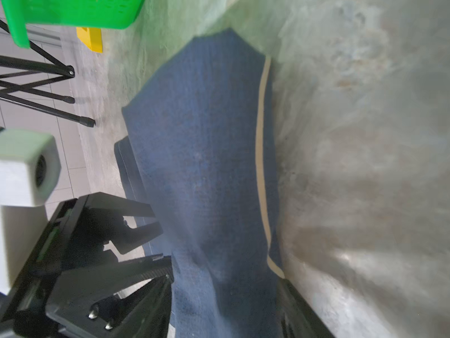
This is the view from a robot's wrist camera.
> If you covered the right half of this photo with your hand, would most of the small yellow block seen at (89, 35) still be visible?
yes
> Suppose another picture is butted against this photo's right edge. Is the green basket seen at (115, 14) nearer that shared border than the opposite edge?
no
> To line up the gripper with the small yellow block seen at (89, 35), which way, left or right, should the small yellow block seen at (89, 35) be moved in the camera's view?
right
